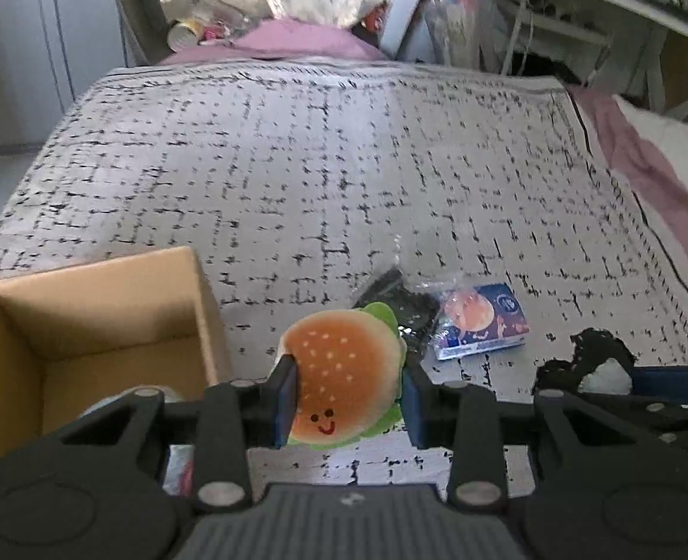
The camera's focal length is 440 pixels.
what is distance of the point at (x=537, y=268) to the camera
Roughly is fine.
I'd estimate 36 centimeters.
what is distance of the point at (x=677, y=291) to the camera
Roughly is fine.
I'd estimate 37 centimeters.
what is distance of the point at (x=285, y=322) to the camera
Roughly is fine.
I'd estimate 32 centimeters.
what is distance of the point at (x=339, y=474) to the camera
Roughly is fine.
I'd estimate 25 centimeters.
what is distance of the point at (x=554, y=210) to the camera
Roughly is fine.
I'd estimate 42 centimeters.
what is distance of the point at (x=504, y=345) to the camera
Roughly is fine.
I'd estimate 30 centimeters.
